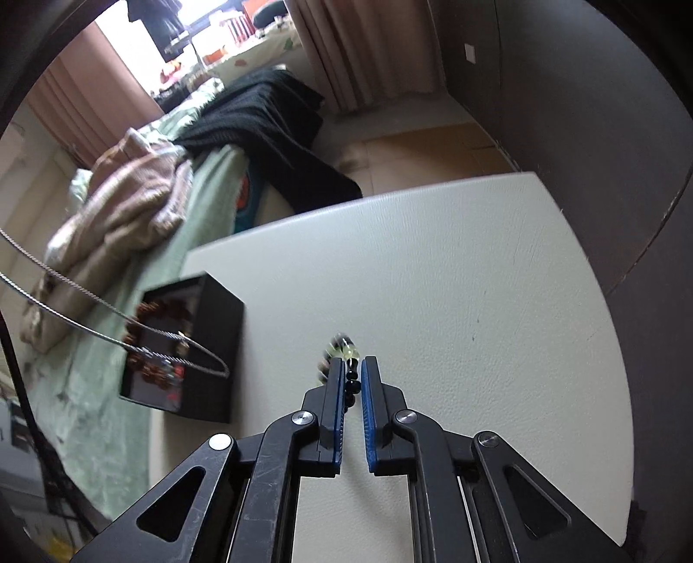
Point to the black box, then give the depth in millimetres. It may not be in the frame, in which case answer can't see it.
x=212, y=318, 207 millimetres

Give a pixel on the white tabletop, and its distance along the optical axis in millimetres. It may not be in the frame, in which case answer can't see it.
x=477, y=282, 187 millimetres

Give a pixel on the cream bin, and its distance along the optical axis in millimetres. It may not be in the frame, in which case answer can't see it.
can't see it

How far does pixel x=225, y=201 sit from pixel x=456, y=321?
474 millimetres

